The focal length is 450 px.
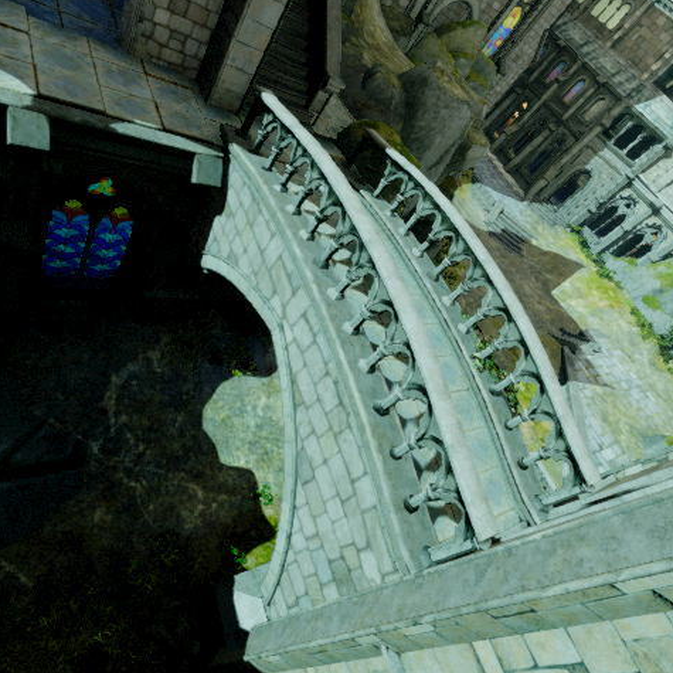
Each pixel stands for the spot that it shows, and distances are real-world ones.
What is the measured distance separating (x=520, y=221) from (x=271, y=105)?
1234 inches

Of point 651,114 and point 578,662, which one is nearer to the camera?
point 578,662

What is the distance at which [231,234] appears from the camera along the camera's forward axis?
9676 millimetres

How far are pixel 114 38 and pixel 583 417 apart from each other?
76.7 ft

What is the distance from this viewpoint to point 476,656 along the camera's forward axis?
5048mm

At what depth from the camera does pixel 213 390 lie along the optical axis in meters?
13.3

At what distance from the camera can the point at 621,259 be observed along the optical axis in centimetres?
3821

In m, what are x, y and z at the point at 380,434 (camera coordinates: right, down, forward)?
(0.61, 1.40, 6.54)

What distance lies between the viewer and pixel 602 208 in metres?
39.4

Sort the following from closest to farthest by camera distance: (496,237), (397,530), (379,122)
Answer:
1. (397,530)
2. (379,122)
3. (496,237)

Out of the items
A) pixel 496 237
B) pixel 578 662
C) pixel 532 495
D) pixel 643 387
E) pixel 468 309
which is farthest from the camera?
pixel 496 237

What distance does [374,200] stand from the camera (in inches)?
429

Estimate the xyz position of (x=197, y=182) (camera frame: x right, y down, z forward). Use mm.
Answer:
(-2889, -3193, 9209)

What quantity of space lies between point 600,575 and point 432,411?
264 cm

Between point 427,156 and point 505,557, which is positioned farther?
point 427,156

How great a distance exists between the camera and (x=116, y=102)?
8.50 m

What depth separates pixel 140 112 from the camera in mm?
8742

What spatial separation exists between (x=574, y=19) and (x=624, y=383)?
101 ft

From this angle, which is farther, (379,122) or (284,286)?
(379,122)

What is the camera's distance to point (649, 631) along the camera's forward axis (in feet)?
12.7

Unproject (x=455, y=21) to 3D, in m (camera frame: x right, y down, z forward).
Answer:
(7.50, -20.06, 29.26)

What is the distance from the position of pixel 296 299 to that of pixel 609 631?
587 cm

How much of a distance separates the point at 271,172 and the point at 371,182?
4413mm
